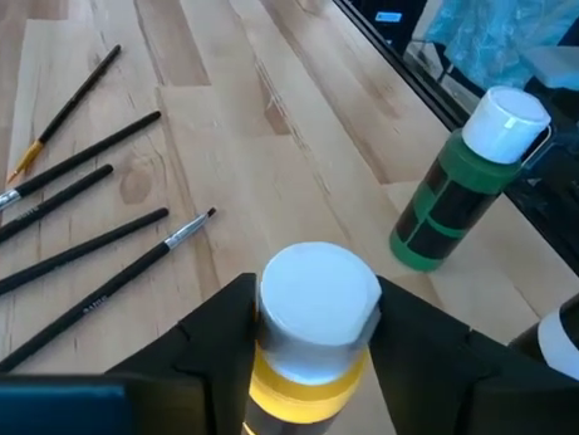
The yellow bottle at (303, 365) sits 25 millimetres from the gripper's fingertips.
